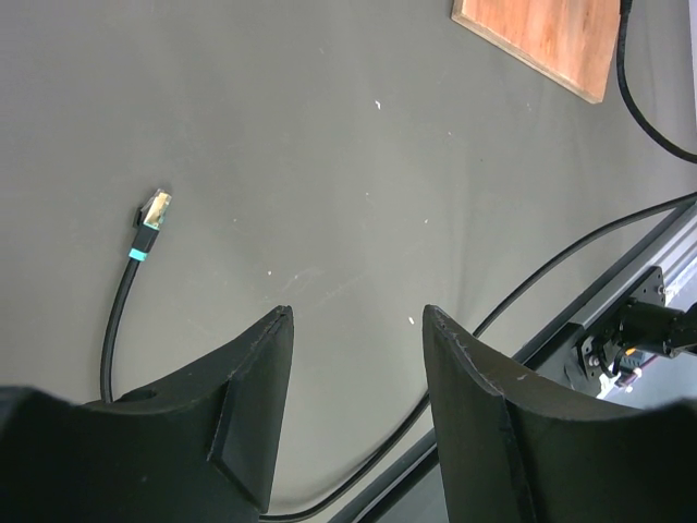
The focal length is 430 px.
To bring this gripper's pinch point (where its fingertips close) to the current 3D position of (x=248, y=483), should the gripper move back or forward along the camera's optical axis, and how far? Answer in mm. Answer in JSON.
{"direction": "back", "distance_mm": 57}

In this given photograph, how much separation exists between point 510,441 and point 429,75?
0.341m

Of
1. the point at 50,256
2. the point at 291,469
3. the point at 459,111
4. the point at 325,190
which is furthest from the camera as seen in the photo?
the point at 459,111

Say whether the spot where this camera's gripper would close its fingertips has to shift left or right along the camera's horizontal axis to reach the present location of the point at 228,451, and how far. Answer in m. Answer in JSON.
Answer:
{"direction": "left", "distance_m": 0.024}

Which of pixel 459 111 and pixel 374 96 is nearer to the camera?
pixel 374 96

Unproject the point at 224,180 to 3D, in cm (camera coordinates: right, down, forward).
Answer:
(-8.5, -5.4, 28.0)

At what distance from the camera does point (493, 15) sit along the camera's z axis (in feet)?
1.188

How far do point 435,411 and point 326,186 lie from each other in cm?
22.1

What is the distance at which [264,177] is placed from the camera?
293mm

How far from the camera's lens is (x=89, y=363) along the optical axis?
25.8cm

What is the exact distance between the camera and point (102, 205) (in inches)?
9.72

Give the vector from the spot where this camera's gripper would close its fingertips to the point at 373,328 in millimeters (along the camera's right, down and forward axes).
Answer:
(15, 37, 213)

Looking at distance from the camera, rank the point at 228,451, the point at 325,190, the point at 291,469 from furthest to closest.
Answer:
the point at 291,469
the point at 325,190
the point at 228,451

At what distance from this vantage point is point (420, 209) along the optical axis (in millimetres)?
368

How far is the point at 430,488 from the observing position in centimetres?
43.2

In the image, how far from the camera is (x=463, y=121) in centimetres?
37.6

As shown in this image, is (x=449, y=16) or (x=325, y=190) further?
(x=449, y=16)

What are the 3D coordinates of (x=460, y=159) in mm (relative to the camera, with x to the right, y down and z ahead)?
(95, -92, 382)

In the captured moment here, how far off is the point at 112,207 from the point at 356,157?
0.172 meters

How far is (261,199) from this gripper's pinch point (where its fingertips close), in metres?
0.171

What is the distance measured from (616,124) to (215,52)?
46.4cm

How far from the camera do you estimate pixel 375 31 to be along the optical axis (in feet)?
1.044

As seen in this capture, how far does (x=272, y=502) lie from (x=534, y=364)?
32.5 centimetres

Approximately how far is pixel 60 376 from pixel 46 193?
0.354 feet

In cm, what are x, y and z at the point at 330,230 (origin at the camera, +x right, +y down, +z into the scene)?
(-1.8, -2.4, 32.6)

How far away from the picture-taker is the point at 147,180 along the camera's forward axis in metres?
0.257

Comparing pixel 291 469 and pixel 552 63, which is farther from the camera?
pixel 552 63
